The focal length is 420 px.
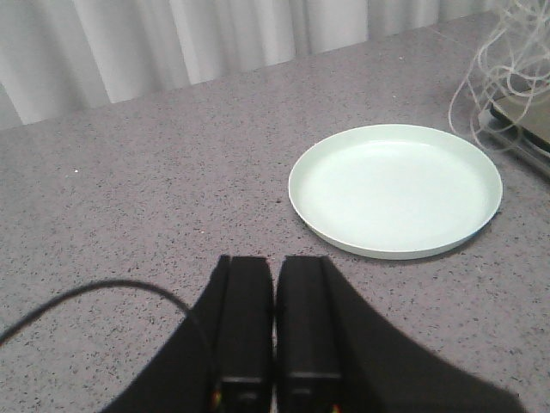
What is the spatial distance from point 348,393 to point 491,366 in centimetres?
23.7

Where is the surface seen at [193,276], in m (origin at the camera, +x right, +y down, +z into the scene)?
(-0.069, 0.075, 0.355)

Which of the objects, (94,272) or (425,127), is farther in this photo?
(425,127)

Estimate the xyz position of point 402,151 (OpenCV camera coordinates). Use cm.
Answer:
(13.5, -3.8, 44.8)

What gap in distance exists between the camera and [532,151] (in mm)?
384

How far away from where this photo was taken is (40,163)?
0.549 meters

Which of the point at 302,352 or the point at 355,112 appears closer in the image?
the point at 302,352

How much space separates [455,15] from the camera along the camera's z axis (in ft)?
2.505

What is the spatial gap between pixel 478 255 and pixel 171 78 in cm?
54.2

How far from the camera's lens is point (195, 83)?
0.687 m

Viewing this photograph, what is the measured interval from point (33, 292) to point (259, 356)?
1.181ft

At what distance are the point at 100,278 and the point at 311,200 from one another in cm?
20.1

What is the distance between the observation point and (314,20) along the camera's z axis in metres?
0.703

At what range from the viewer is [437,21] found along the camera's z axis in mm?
744

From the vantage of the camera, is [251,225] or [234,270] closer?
[234,270]

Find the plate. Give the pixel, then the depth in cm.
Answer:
[396,188], 40.3 cm

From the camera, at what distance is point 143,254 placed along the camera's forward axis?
1.264 ft

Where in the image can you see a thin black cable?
(104, 285)

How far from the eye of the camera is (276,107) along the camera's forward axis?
0.582 meters
